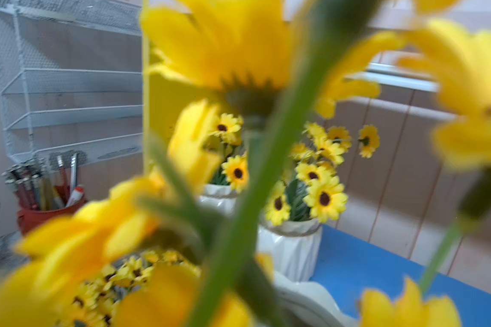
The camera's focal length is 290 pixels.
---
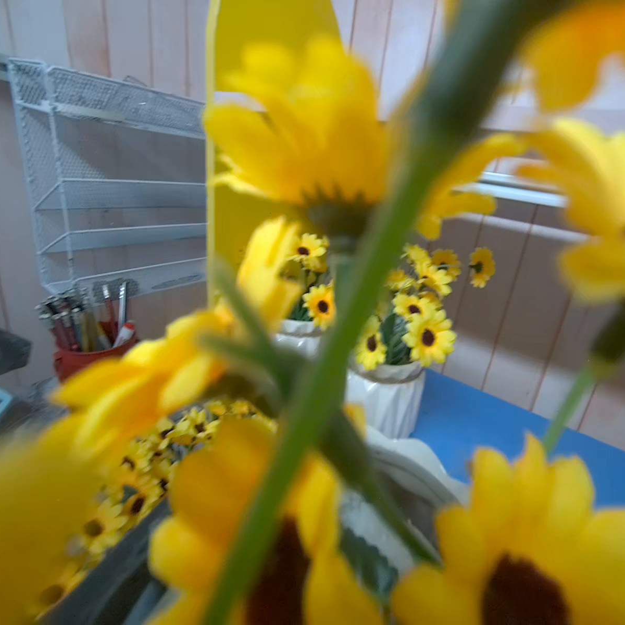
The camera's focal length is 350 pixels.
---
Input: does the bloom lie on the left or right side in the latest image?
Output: Right.
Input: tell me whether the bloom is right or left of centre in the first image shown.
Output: Right.
